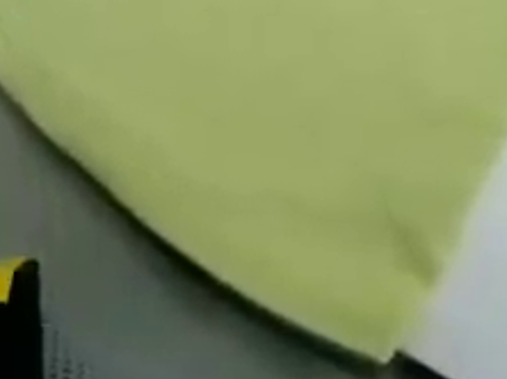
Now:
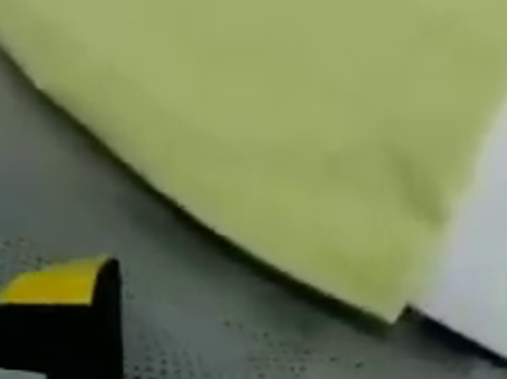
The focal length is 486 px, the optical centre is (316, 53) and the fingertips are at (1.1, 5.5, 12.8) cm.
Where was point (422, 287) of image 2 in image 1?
[414, 334]
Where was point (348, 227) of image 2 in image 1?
[343, 278]
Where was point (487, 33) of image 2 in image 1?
[474, 108]
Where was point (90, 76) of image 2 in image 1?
[93, 123]
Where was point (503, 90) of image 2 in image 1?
[490, 157]
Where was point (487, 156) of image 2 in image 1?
[475, 217]
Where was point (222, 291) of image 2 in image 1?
[218, 335]
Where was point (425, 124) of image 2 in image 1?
[418, 186]
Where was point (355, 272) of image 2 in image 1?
[348, 318]
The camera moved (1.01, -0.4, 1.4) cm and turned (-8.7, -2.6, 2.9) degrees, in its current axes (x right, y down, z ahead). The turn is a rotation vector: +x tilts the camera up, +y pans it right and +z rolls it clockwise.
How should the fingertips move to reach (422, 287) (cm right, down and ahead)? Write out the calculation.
Match in image 1: (414, 334)
Lens distortion: too large to triangulate
Depth ~ 14.8 cm
Right of the camera ~ 3.6 cm
Down from the camera ~ 7.9 cm
From the fingertips = (right, down, depth) - fingertips = (3.6, 7.9, 14.8) - (1.1, 5.5, 12.8) = (2.5, 2.4, 2.0) cm
If I closed now, would that point be between the fingertips? no
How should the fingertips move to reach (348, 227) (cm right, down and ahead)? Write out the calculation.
Match in image 1: (343, 278)
Lens distortion: too large to triangulate
Depth ~ 15.9 cm
Right of the camera ~ 1.1 cm
Down from the camera ~ 6.0 cm
From the fingertips = (right, down, depth) - fingertips = (1.1, 6.0, 15.9) - (1.1, 5.5, 12.8) = (0.0, 0.5, 3.1) cm
If I closed now, would that point be between the fingertips? no
